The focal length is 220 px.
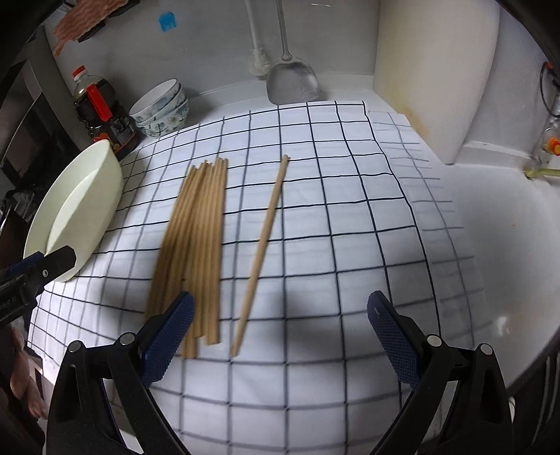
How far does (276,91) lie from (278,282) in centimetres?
31.8

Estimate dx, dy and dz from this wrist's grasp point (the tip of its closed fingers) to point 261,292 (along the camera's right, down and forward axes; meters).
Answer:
(-0.019, 0.011, 0.059)

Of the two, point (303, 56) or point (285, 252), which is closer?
point (285, 252)

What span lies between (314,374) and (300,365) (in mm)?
14

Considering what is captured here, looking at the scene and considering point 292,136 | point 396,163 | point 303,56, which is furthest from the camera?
point 303,56

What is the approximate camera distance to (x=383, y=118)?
281 mm

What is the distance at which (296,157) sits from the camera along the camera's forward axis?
0.268m

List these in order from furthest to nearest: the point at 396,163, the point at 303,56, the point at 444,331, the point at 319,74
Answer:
the point at 319,74
the point at 303,56
the point at 396,163
the point at 444,331

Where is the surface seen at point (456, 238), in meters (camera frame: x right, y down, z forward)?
(0.196, 0.000, 0.183)

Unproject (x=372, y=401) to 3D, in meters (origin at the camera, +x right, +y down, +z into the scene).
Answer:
(0.073, 0.130, 0.124)

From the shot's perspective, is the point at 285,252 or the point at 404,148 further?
the point at 404,148

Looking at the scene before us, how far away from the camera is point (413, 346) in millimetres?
62

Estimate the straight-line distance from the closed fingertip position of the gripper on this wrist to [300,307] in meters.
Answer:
0.054

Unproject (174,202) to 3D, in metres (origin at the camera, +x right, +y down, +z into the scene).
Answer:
(-0.142, -0.048, 0.259)

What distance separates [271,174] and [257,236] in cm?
8.9

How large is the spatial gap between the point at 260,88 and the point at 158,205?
320 millimetres

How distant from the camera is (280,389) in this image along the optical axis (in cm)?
14.1

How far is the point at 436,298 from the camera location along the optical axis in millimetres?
158

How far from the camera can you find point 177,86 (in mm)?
288

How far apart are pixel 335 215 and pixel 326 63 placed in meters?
0.365

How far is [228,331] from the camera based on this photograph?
17.2 cm

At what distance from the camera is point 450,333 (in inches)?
5.49

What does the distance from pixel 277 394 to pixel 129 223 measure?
0.933ft

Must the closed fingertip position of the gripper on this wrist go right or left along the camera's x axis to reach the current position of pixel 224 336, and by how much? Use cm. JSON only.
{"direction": "left", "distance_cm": 5.0}

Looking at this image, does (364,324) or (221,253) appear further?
(221,253)

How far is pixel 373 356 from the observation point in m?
0.145

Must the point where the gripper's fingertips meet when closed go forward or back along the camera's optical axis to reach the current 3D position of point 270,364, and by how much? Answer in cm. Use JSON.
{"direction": "forward", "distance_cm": 2.4}
